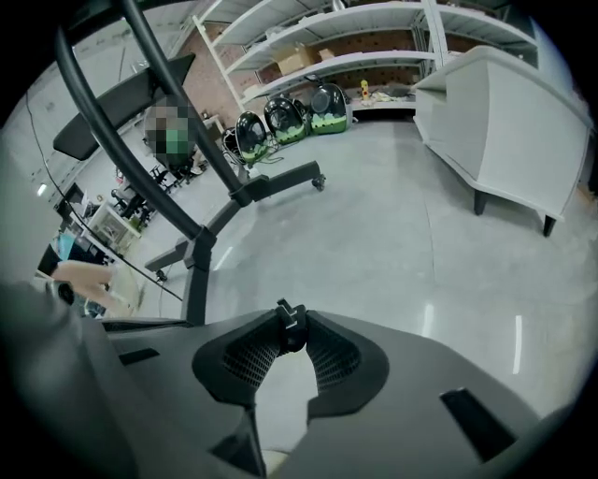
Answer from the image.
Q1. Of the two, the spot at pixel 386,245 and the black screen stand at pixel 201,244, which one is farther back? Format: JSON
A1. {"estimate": "black screen stand at pixel 201,244"}

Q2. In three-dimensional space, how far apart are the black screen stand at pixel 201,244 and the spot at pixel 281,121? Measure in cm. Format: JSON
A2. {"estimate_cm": 119.3}

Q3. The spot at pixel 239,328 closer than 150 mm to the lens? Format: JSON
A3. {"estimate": true}

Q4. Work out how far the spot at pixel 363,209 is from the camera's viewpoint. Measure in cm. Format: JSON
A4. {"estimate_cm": 39.9}

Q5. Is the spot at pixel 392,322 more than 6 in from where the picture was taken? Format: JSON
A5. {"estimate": true}

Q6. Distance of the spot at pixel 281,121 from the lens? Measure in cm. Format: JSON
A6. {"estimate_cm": 97.8}

